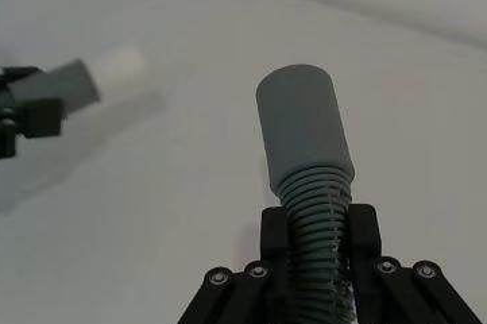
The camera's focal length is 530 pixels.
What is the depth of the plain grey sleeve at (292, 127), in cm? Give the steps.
Real span ≈ 2.9 cm
Edges: (262, 133), (341, 119)
Span in pixels = √((341 - 262)² + (133 - 119)²) = 80 px
Depth = focal length · real span / span in pixels = 530 · 2.9 / 80 = 19.2 cm
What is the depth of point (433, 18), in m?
0.43
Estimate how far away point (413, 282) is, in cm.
15.3
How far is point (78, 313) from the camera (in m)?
0.26
